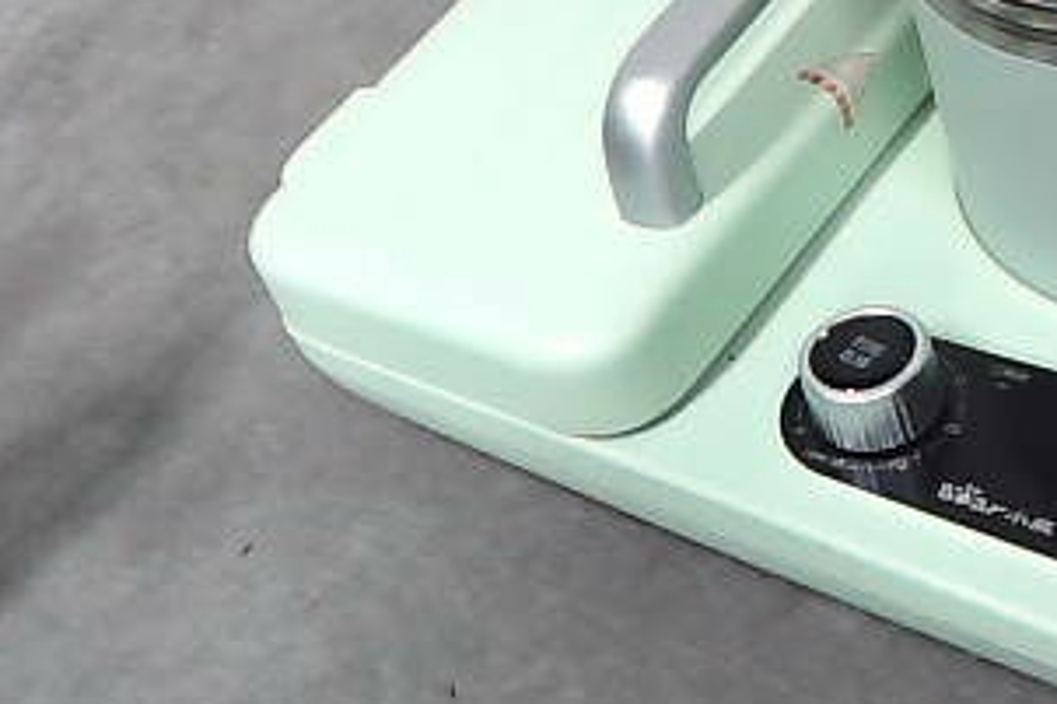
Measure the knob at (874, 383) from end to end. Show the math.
Actual span ≈ 3.8 cm
Edges: (845, 315), (902, 447)
Span in pixels = √((902 − 845)² + (447 − 315)²) = 144 px
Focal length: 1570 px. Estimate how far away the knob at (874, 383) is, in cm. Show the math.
Depth = focal length × actual span ÷ span in pixels = 1570 × 3.8 ÷ 144 = 41.4 cm
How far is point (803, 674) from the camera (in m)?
0.430
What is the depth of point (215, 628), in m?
0.520
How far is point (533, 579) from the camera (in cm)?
48.5
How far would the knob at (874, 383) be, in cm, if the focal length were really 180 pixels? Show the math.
Depth = focal length × actual span ÷ span in pixels = 180 × 3.8 ÷ 144 = 4.8 cm
